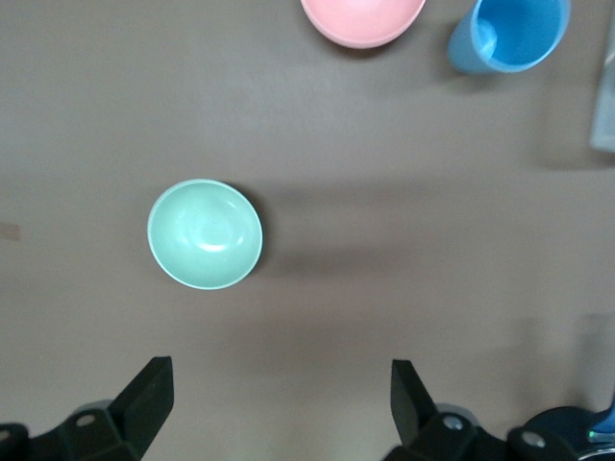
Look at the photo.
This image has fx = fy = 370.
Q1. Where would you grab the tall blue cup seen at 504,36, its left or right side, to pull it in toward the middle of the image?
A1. left

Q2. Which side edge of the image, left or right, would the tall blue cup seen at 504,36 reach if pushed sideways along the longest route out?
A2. left

